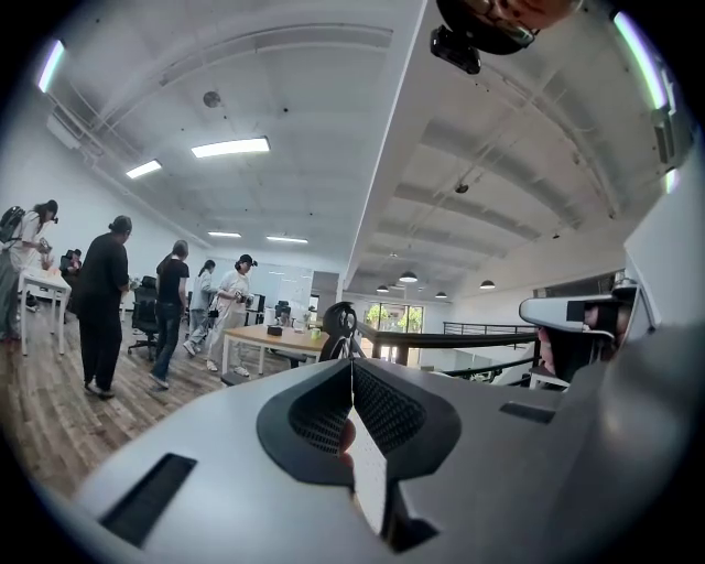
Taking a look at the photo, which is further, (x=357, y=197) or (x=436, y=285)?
(x=436, y=285)

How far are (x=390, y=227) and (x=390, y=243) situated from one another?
1.013m

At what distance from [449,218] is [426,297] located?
127.69 inches

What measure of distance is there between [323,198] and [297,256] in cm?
231.0

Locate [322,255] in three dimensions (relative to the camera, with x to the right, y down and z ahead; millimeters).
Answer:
(-996, -823, 5569)

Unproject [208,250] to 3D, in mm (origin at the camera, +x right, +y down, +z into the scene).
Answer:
(-5305, -1065, 5045)

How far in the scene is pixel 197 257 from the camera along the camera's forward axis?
471.9 centimetres

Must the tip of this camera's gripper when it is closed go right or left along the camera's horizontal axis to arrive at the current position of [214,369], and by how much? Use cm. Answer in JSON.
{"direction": "left", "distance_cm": 196.7}

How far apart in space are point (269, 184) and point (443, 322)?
728.6 centimetres

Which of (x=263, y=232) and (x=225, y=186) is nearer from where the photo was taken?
(x=225, y=186)

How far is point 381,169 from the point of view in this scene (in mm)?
1109

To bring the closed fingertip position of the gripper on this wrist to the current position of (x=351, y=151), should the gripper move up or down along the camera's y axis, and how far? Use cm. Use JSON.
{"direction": "up", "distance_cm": 225.2}

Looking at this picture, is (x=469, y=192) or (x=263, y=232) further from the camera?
(x=263, y=232)

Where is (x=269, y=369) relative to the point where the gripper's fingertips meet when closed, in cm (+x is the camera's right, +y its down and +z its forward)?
(-140.7, 149.0, 236.0)

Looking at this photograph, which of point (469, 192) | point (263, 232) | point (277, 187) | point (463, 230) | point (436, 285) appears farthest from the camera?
point (436, 285)

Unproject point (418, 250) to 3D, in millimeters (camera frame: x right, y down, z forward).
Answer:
(2469, -1065, 5900)

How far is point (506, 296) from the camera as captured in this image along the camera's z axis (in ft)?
15.742

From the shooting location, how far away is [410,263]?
6.369 metres

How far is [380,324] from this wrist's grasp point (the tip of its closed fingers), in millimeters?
6251

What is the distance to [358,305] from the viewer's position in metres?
6.149

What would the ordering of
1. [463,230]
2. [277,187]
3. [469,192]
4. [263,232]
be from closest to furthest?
[469,192], [277,187], [463,230], [263,232]

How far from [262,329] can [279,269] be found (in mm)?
3910

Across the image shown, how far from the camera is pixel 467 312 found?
5939 mm

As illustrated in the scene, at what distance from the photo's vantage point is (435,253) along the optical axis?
5.933m

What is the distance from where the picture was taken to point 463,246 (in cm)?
483.3

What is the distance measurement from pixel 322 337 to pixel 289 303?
3.583 m

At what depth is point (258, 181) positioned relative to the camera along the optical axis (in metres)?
3.239
